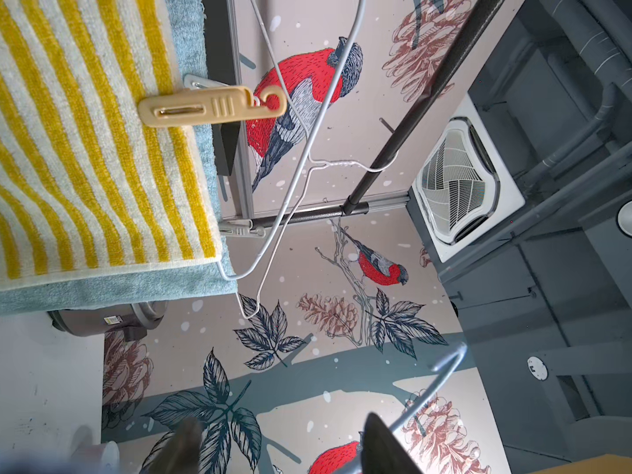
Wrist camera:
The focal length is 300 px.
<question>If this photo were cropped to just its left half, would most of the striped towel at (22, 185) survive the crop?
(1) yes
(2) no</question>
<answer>(1)</answer>
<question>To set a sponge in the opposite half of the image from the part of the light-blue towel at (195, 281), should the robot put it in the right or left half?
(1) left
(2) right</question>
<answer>(2)</answer>
